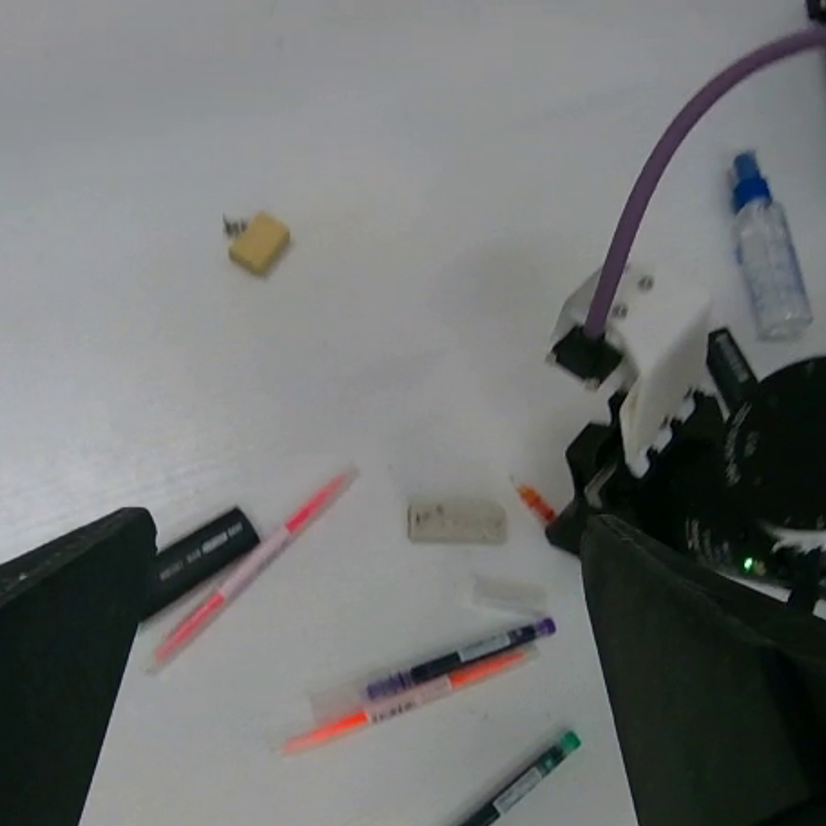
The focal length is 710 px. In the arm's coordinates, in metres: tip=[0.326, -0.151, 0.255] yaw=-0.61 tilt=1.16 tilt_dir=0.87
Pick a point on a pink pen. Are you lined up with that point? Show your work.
Pink pen: pixel (274, 544)
Where the gripper would land if it went straight down: (293, 597)
Gap right in the image ≈ -0.012 m
Gap up in the image ≈ 0.028 m
Image right, in the arm's axes = (cos(yaw), sin(yaw)) = (cos(-0.61), sin(-0.61)) = (0.820, -0.573)
Image up, in the arm's axes = (-sin(yaw), cos(yaw)) = (0.573, 0.820)
Move = gap right × image right + gap up × image up = -0.012 × (0.820, -0.573) + 0.028 × (0.573, 0.820) = (0.006, 0.030) m
Goal = tip + move = (0.326, -0.151) + (0.006, 0.030) = (0.332, -0.121) m
Length of the move = √(0.006² + 0.030²) = 0.031 m
Lined up (within 0.02 m)? 0.031 ≥ 0.02, so no
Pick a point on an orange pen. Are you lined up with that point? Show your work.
Orange pen: pixel (426, 692)
Where the gripper would land if it went straight down: (293, 597)
Gap right in the image ≈ 0.072 m
Gap up in the image ≈ -0.049 m
Image right, in the arm's axes = (cos(yaw), sin(yaw)) = (cos(-0.61), sin(-0.61)) = (0.820, -0.573)
Image up, in the arm's axes = (-sin(yaw), cos(yaw)) = (0.573, 0.820)
Move = gap right × image right + gap up × image up = 0.072 × (0.820, -0.573) + (-0.049) × (0.573, 0.820) = (0.031, -0.081) m
Goal = tip + move = (0.326, -0.151) + (0.031, -0.081) = (0.357, -0.232) m
Length of the move = √(0.031² + (-0.081)²) = 0.087 m
Lined up (within 0.02 m)? 0.087 ≥ 0.02, so no
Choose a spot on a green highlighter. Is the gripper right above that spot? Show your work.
Green highlighter: pixel (544, 765)
Where the gripper would land if it went straight down: (293, 597)
Gap right in the image ≈ 0.135 m
Gap up in the image ≈ -0.086 m
Image right, in the arm's axes = (cos(yaw), sin(yaw)) = (cos(-0.61), sin(-0.61)) = (0.820, -0.573)
Image up, in the arm's axes = (-sin(yaw), cos(yaw)) = (0.573, 0.820)
Move = gap right × image right + gap up × image up = 0.135 × (0.820, -0.573) + (-0.086) × (0.573, 0.820) = (0.061, -0.148) m
Goal = tip + move = (0.326, -0.151) + (0.061, -0.148) = (0.387, -0.299) m
Length of the move = √(0.061² + (-0.148)²) = 0.160 m
Lined up (within 0.02 m)? 0.160 ≥ 0.02, so no
